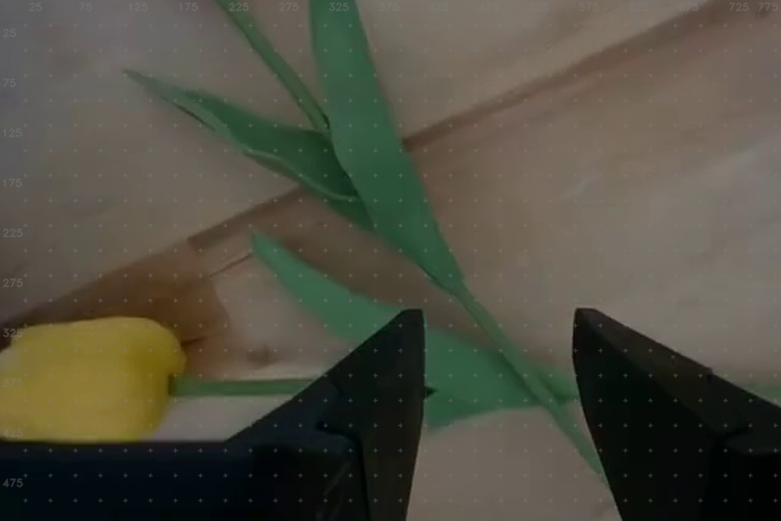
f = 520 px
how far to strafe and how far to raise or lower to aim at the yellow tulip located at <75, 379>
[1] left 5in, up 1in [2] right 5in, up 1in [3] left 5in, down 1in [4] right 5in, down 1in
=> [3] left 5in, down 1in
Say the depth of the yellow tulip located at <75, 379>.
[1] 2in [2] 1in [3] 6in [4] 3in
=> [3] 6in
